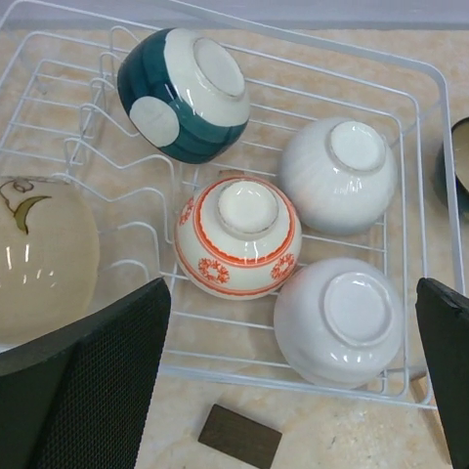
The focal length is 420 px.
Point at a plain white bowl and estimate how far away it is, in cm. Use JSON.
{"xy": [339, 310], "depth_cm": 32.0}
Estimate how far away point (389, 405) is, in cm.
37.5
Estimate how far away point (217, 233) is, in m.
0.323
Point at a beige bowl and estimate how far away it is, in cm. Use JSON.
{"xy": [5, 241], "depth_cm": 23.4}
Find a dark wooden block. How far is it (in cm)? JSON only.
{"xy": [233, 434], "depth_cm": 32.6}
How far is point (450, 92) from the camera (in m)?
0.564
